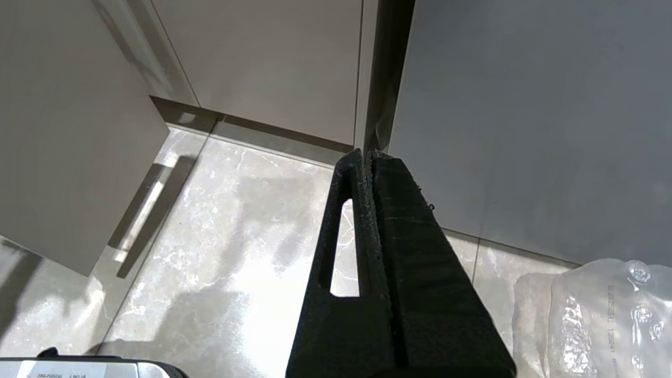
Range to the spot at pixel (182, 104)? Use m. About 0.734m
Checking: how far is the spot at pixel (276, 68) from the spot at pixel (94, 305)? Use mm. About 466mm
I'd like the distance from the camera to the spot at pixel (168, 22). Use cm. About 54.4cm
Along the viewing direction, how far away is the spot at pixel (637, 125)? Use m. About 0.358m
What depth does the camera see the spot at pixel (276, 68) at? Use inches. About 22.0in
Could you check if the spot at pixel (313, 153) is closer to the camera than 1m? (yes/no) Yes
